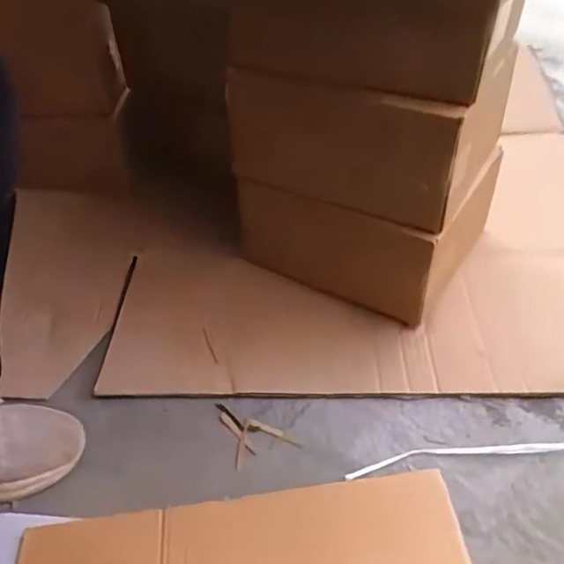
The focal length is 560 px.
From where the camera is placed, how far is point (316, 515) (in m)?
0.51

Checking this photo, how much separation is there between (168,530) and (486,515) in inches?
11.44

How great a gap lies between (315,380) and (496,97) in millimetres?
399

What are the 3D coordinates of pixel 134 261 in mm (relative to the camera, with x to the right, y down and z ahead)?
(-204, -29, 782)

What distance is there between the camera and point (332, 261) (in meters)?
0.69

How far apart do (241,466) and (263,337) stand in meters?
0.22

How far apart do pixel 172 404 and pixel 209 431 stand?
55mm

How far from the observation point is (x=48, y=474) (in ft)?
1.81

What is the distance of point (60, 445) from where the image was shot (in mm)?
560

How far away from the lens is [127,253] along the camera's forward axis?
80.4 centimetres

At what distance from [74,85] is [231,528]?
700 mm

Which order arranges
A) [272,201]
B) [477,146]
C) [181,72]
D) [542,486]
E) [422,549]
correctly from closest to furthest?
[422,549], [542,486], [477,146], [272,201], [181,72]

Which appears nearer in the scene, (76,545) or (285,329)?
(76,545)

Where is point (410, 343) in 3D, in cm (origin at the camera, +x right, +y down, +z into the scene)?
(15.2, 7.3, 66.9)

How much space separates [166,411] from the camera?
2.016ft

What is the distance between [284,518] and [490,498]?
196 millimetres

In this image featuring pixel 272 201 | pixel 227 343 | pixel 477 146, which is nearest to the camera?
pixel 477 146

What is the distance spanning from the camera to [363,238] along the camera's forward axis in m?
0.64

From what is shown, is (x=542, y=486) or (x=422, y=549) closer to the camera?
(x=422, y=549)

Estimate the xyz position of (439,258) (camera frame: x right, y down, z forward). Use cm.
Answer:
(17.9, -2.7, 64.3)

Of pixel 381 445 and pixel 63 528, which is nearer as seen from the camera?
pixel 63 528

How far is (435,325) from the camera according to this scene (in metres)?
0.69

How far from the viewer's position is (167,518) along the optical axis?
1.678 ft
